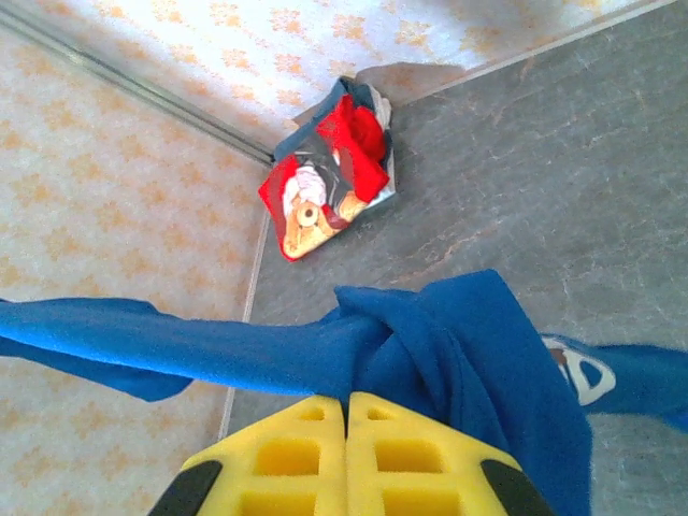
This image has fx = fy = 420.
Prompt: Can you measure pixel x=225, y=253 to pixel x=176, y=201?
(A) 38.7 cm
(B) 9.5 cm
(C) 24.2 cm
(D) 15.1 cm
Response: D

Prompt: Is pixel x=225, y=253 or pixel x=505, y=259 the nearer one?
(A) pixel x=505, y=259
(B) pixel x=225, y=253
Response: A

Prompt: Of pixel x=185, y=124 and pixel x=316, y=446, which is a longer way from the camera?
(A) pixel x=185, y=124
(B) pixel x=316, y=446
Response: A

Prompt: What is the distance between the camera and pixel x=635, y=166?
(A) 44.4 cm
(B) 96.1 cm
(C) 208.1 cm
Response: A

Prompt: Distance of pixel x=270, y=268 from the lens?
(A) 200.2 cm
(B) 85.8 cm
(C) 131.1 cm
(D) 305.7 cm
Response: B

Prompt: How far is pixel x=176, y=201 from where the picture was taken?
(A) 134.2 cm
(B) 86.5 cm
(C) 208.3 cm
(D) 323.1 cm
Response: B

